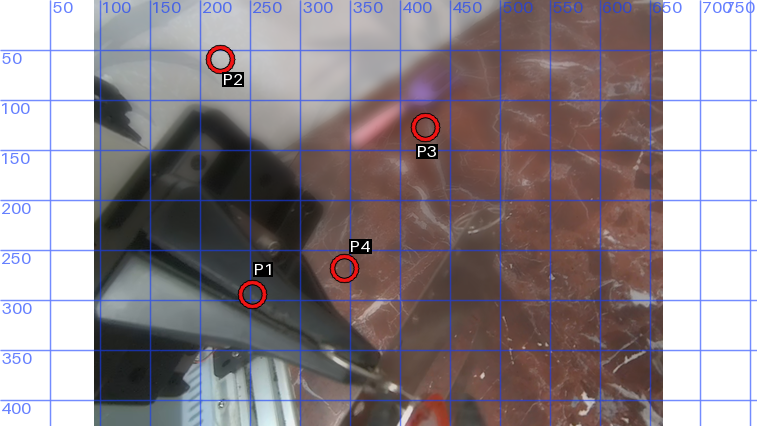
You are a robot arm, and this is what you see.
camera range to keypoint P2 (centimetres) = 64
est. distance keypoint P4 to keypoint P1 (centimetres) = 35
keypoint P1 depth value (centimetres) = 11
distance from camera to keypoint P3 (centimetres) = 56
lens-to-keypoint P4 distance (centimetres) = 46
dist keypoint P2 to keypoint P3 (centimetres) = 37
